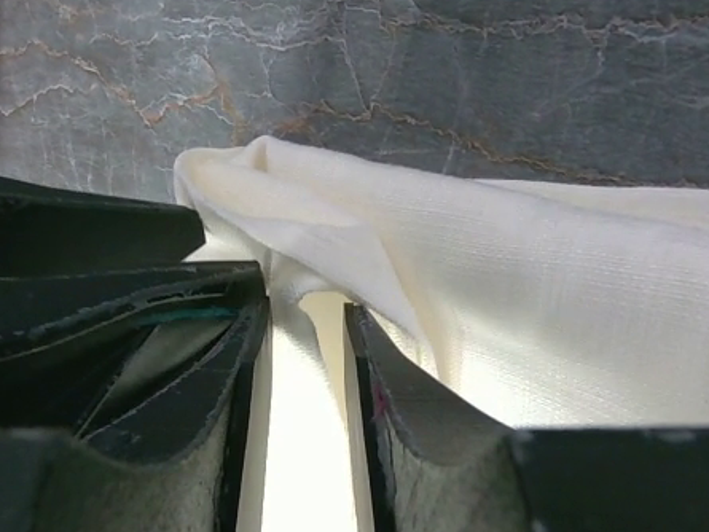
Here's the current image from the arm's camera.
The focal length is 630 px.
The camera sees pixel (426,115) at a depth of 16 cm.
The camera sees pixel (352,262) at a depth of 15 cm.
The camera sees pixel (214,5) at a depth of 18 cm.
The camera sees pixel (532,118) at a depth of 15 cm.
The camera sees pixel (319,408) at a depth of 17 cm.
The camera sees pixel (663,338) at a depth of 12 cm.
